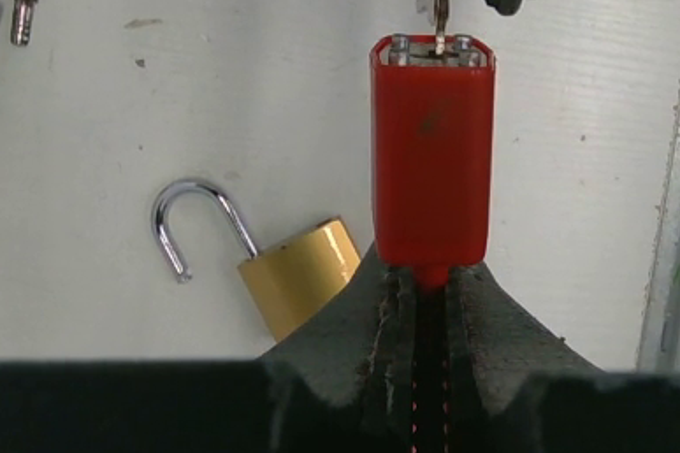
The off-center distance of the brass padlock from the gripper centerline is 5.8 centimeters left.
Along where the gripper points, the separation between its tips and the brass padlock is 6.3 centimeters.
The red lock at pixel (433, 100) lies at roughly 9.6 centimeters from the camera.
